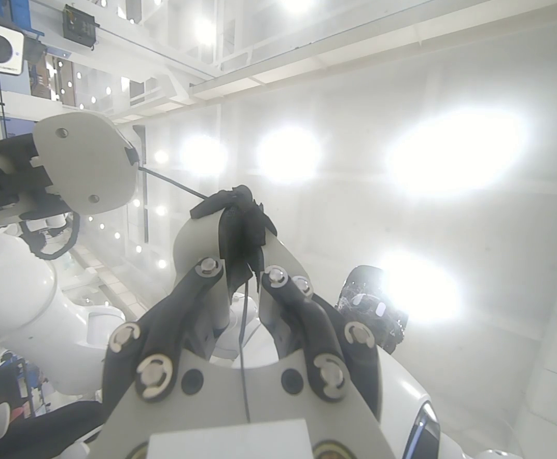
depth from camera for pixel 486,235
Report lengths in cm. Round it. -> 380
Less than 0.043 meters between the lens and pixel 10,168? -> No.
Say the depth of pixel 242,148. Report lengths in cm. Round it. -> 478
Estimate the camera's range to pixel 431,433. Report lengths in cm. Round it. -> 36
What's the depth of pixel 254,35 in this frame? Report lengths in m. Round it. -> 4.00
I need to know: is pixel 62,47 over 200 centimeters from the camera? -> Yes.
